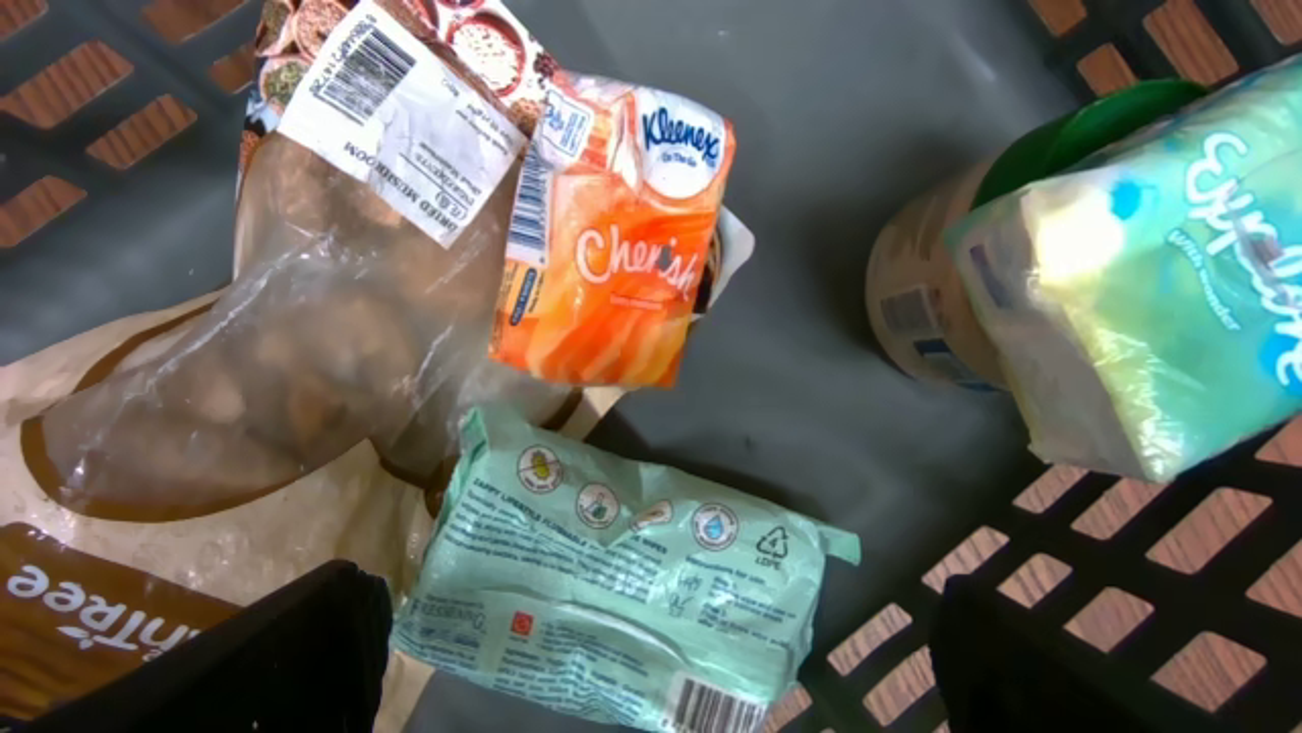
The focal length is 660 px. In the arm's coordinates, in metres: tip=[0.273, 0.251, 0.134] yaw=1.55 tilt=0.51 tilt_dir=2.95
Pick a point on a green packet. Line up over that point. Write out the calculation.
Green packet: pixel (613, 581)
Spot straight below the gripper: (621, 506)
Gap right in the picture ≈ -0.002 m
Gap up in the picture ≈ -0.020 m
Picture right, in the arm's axes = (cos(yaw), sin(yaw)) = (cos(1.55), sin(1.55)) = (0.021, 1.000)
Picture up, in the arm's axes = (-sin(yaw), cos(yaw)) = (-1.000, 0.021)
Move = gap right × picture right + gap up × picture up = -0.002 × (0.021, 1.000) + (-0.020) × (-1.000, 0.021) = (0.020, -0.002) m
Goal = tip + move = (0.273, 0.251) + (0.020, -0.002) = (0.293, 0.249) m
Length of the move = √(0.020² + (-0.002)²) = 0.02010 m
Lined up before the move (within 0.02 m)? 0.02010 ≥ 0.02, so no
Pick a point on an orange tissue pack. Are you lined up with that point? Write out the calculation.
Orange tissue pack: pixel (613, 245)
Spot straight below the gripper: (621, 506)
Gap right in the picture ≈ -0.003 m
Gap up in the picture ≈ 0.065 m
Picture right, in the arm's axes = (cos(yaw), sin(yaw)) = (cos(1.55), sin(1.55)) = (0.021, 1.000)
Picture up, in the arm's axes = (-sin(yaw), cos(yaw)) = (-1.000, 0.021)
Move = gap right × picture right + gap up × picture up = -0.003 × (0.021, 1.000) + 0.065 × (-1.000, 0.021) = (-0.065, -0.002) m
Goal = tip + move = (0.273, 0.251) + (-0.065, -0.002) = (0.208, 0.249) m
Length of the move = √((-0.065)² + (-0.002)²) = 0.065 m
Lined up (within 0.02 m)? 0.065 ≥ 0.02, so no
